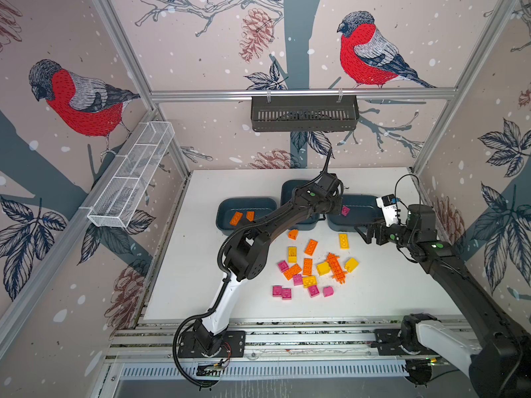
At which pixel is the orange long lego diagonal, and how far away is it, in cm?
(295, 269), 89.7 cm
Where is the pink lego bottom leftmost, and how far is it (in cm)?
(277, 291), 84.3 cm
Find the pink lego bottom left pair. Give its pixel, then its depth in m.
(287, 293), 0.849 m
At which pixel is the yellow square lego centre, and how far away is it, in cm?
(323, 268), 88.4 cm
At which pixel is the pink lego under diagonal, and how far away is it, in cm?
(297, 278), 87.2 cm
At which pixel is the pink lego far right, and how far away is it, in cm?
(328, 291), 84.3 cm
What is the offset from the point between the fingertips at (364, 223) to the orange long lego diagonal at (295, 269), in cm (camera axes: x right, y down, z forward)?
-23.1, 18.2, 8.0
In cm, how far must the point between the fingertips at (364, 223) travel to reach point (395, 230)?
13.0
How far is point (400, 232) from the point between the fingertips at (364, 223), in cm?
14.5
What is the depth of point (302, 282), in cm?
86.1
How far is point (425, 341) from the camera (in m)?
0.614
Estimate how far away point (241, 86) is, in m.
0.955
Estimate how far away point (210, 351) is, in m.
0.651
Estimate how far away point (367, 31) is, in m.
0.832
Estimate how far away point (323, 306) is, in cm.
82.5
